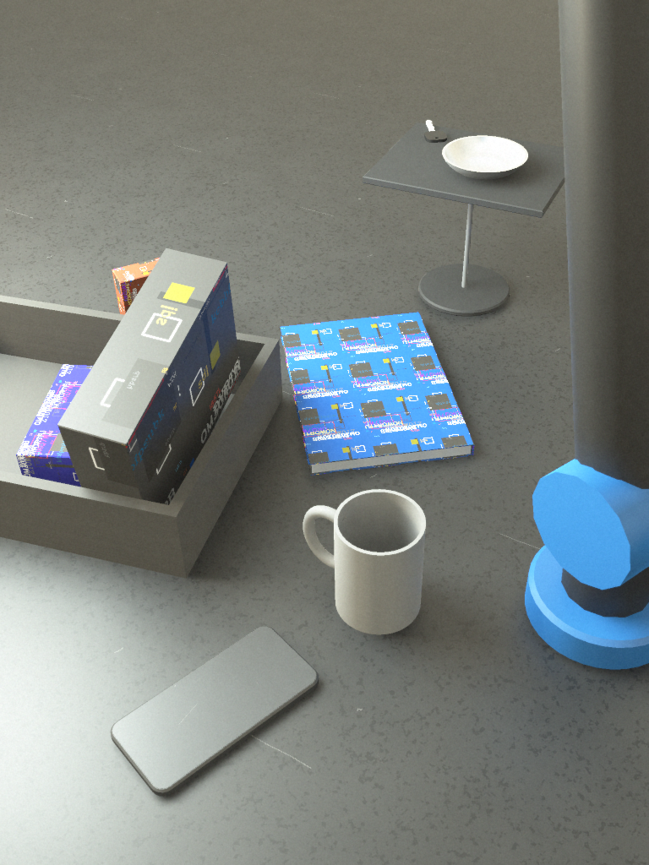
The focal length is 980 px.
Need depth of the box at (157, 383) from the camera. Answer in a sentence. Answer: The depth is 78.5cm.
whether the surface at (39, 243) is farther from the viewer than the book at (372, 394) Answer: Yes
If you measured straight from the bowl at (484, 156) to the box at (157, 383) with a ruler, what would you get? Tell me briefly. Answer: Somewhere around 50.1cm.
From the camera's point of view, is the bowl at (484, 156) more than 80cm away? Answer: Yes
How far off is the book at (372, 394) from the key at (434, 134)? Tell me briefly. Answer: roughly 33.4cm
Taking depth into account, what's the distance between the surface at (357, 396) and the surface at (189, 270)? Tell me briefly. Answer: About 23.8cm, straight-line.
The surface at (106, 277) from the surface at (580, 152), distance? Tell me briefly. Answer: Estimated: 77.0cm.
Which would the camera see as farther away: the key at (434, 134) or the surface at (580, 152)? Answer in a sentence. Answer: The key at (434, 134) is further away.
